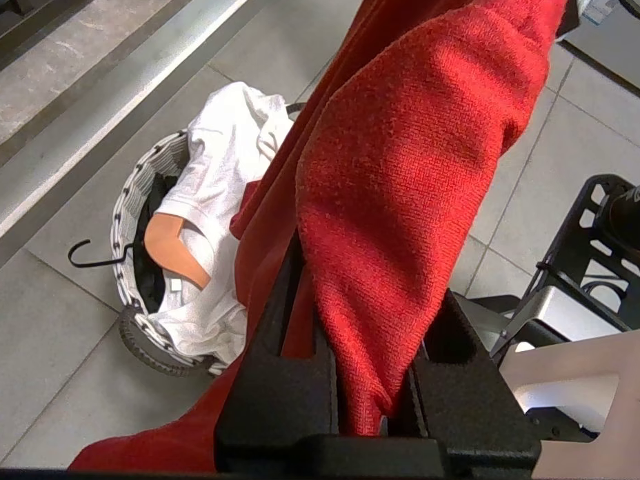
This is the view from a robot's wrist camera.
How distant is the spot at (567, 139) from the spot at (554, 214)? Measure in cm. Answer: 26.6 centimeters or so.
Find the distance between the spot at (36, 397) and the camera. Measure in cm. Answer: Depth: 79.8 centimeters.
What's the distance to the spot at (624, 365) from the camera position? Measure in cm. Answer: It's about 35.3 centimeters away.
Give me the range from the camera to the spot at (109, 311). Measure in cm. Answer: The camera is 88.0 centimeters from the spot at (109, 311).
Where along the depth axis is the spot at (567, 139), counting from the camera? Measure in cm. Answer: Maybe 135.4 centimeters.
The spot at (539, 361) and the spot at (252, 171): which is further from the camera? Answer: The spot at (252, 171), I'd say.
